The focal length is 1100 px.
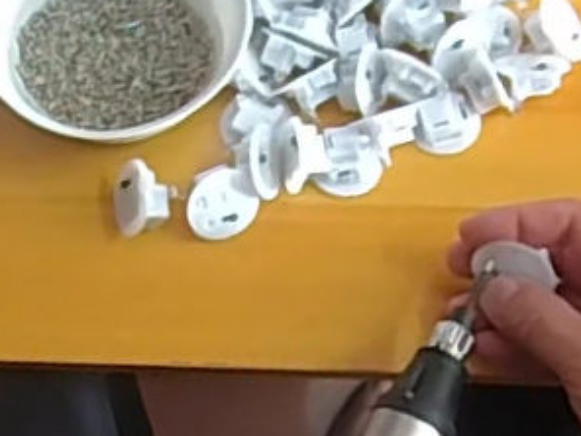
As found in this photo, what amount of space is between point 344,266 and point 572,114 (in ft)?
0.439

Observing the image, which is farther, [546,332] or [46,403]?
[46,403]

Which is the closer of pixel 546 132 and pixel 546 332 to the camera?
pixel 546 332

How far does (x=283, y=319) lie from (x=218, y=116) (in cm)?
9.5

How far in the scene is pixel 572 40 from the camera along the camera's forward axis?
523 mm

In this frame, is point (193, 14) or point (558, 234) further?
point (193, 14)

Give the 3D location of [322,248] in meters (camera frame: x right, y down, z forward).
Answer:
(0.014, 0.013, 0.487)

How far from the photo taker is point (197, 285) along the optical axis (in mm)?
482

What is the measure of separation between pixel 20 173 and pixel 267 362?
0.141m

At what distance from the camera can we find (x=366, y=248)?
0.486 metres

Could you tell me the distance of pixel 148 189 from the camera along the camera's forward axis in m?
0.472

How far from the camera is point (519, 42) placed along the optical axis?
519 millimetres

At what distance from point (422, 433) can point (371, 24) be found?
0.643 feet

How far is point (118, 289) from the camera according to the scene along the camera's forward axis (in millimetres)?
482

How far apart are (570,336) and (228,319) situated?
14.3cm

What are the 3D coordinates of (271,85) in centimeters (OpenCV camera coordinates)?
(-0.9, -6.1, 50.2)

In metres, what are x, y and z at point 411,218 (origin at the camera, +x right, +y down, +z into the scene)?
(0.053, 0.000, 0.489)

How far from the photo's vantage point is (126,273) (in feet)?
1.585

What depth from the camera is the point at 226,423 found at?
0.886m

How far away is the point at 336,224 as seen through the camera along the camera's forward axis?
490 millimetres

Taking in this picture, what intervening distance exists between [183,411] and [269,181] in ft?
1.425
